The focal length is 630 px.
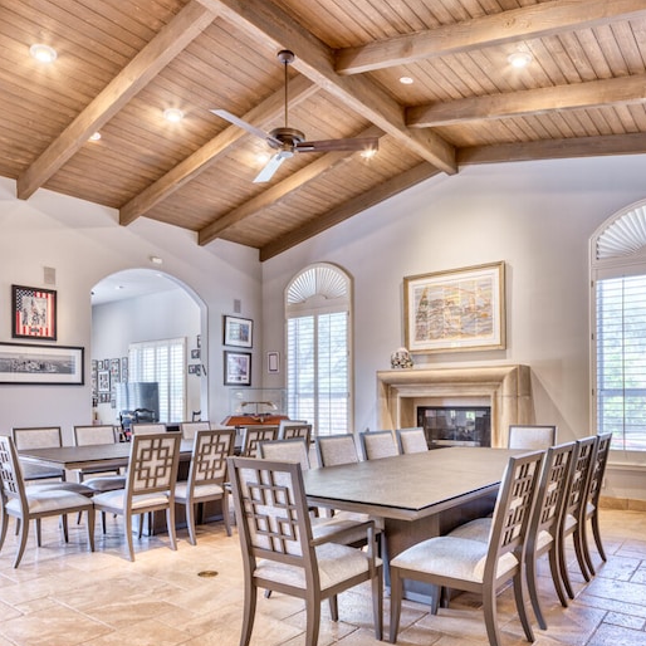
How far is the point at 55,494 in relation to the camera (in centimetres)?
491

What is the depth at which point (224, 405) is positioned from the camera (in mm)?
8875

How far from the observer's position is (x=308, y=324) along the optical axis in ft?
29.5

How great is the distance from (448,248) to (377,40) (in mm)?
3211

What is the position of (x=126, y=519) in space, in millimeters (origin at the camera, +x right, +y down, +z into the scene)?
(-1459, 1457, 4752)

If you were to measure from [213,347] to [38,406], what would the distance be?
2.52m

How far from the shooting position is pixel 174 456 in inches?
195

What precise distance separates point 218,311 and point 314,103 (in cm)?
361

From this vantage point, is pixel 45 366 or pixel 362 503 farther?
pixel 45 366

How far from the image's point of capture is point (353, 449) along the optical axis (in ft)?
15.6

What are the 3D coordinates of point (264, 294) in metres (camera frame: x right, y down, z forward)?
(-0.89, -0.44, 9.59)

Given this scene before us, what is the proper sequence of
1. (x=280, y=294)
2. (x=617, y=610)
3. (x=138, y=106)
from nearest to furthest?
(x=617, y=610) < (x=138, y=106) < (x=280, y=294)

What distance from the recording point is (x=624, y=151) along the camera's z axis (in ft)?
20.6

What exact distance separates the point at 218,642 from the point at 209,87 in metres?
4.55

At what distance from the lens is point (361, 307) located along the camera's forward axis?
840cm

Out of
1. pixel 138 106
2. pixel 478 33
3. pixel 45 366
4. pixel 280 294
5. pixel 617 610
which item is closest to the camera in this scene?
pixel 617 610

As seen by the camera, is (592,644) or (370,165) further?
(370,165)

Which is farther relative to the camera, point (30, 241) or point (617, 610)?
point (30, 241)

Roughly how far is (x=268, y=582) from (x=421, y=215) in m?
5.76

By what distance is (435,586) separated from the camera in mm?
3515

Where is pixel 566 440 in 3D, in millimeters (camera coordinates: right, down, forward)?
(2577, 1242, 6607)

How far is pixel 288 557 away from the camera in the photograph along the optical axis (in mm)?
2851

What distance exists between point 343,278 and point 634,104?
4194 millimetres
